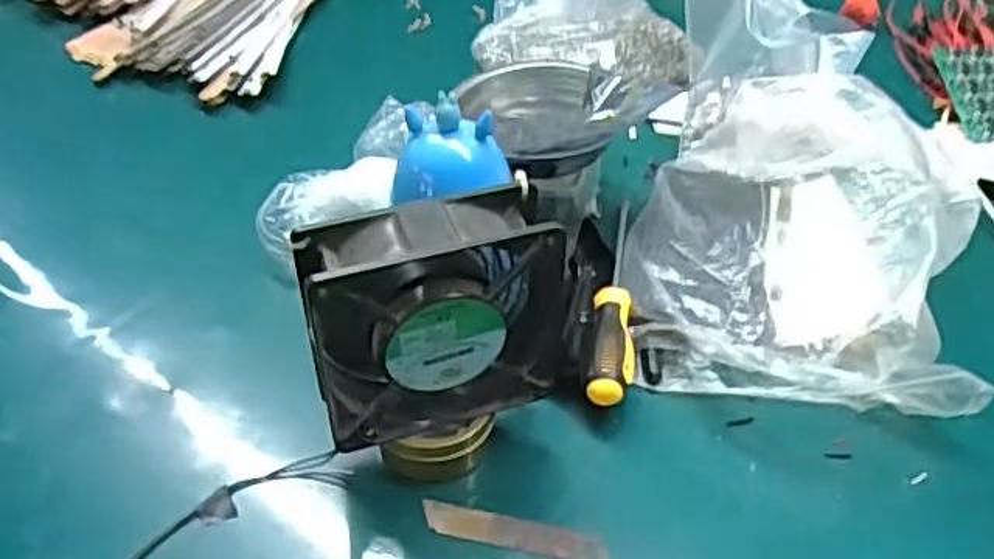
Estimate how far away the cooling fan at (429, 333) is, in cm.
43.2
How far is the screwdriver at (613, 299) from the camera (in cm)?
55.5
